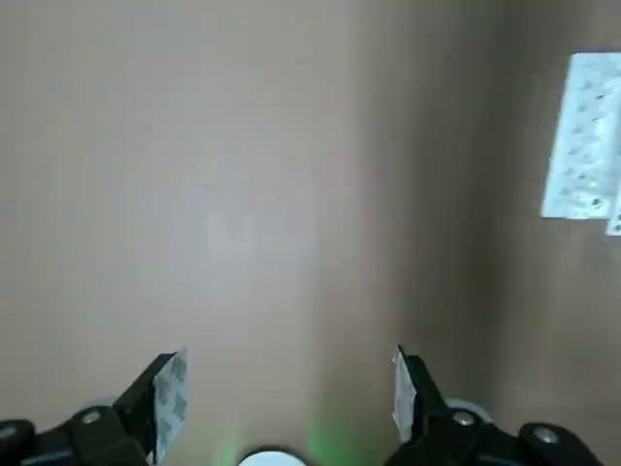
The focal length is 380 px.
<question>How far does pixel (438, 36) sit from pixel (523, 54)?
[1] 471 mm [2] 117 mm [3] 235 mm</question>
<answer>2</answer>
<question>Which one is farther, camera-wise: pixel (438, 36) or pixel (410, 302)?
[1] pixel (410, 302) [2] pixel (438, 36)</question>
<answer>1</answer>
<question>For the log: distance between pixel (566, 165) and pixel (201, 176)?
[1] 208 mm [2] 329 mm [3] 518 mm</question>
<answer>3</answer>
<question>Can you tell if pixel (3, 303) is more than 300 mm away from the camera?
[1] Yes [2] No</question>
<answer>1</answer>
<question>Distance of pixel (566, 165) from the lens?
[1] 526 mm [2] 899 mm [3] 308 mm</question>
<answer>1</answer>
